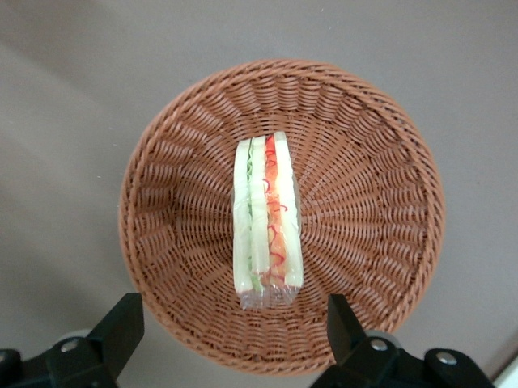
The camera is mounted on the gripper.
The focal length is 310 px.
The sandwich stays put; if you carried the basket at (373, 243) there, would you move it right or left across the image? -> left
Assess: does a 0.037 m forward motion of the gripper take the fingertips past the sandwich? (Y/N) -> N
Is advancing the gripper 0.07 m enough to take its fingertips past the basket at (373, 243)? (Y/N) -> N
